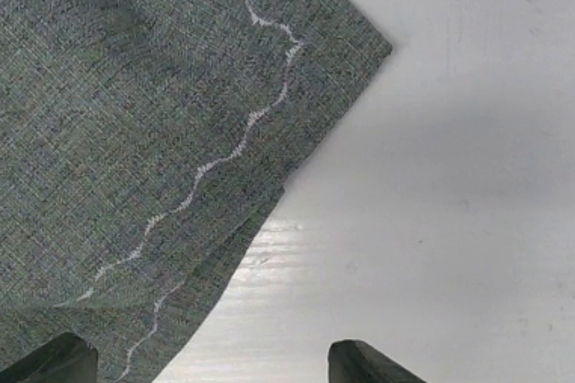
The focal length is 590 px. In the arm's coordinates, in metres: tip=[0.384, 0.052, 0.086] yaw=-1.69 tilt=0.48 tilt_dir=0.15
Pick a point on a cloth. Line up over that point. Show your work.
Cloth: pixel (27, 131)
Where the gripper would land: (240, 249)
Gap right in the image: about -0.065 m
Gap up in the image: about 0.045 m
Image right, in the arm's axes = (cos(yaw), sin(yaw)) = (cos(-1.69), sin(-1.69)) = (-0.119, -0.993)
Image up, in the arm's axes = (-sin(yaw), cos(yaw)) = (0.993, -0.119)
Move = gap right * image right + gap up * image up = -0.065 * (-0.119, -0.993) + 0.045 * (0.993, -0.119) = (0.052, 0.059) m
New position = tip + move = (0.384, 0.052) + (0.052, 0.059) = (0.436, 0.111) m
Distance to move = sqrt(0.052^2 + 0.059^2) = 0.079 m
Lined up already (within 0.02 m)? 0.079 >= 0.02, so no
